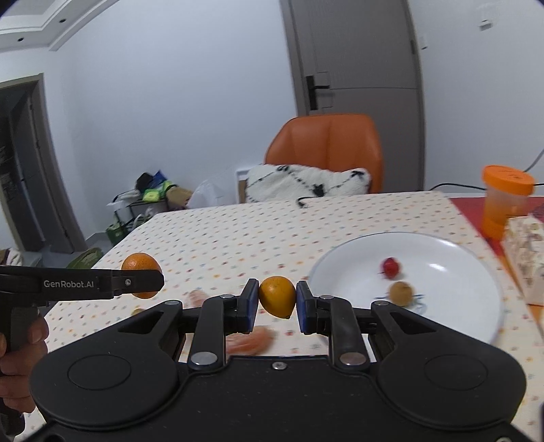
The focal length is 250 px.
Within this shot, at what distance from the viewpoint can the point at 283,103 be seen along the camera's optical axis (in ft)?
5.107

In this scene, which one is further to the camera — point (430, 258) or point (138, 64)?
point (138, 64)

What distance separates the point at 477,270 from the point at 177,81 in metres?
1.988

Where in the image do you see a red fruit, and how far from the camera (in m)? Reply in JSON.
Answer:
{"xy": [391, 266], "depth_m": 0.270}

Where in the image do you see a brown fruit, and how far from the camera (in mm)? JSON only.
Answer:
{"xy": [401, 292], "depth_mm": 225}

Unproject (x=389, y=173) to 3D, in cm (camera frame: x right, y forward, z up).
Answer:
(77.8, 165.0, 35.8)

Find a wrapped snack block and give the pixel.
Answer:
[525, 245]

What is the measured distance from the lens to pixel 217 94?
5.172 feet

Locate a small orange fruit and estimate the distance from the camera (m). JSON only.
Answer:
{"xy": [277, 296], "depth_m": 0.125}

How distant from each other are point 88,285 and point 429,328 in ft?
0.567

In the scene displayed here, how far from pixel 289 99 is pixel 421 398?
68.26 inches

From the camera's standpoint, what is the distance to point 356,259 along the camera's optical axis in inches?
11.64

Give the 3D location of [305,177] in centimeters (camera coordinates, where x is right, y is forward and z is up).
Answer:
(9.2, 88.2, 16.7)

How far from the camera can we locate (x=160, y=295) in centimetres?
31.9

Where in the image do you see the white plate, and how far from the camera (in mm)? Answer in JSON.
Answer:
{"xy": [442, 248], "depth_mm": 264}

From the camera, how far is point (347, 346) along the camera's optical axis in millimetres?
63

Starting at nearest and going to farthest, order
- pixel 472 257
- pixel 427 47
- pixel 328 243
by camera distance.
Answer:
1. pixel 472 257
2. pixel 328 243
3. pixel 427 47

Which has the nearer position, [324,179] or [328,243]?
[328,243]

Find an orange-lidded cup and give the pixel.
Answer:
(505, 197)

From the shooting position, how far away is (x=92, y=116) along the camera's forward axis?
1.723 meters

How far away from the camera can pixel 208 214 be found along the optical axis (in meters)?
0.569

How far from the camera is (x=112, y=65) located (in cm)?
149.9

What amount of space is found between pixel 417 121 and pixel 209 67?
1.487 metres
